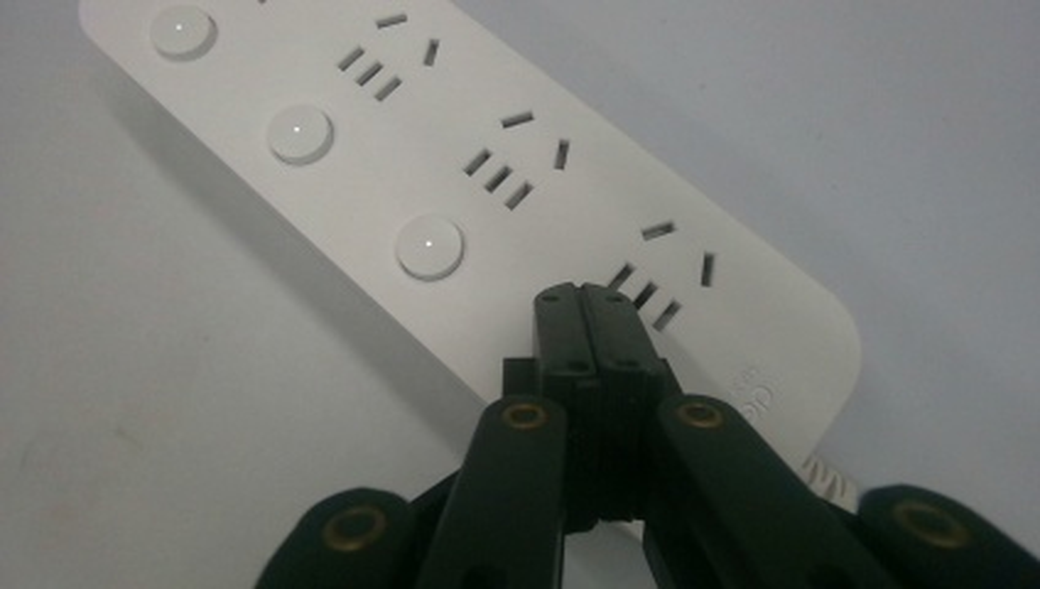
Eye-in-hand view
Q1. Let's figure out how wide the round button near [430, 246] is. [inches] Tell me briefly.
A1. Around 0.5 inches across.

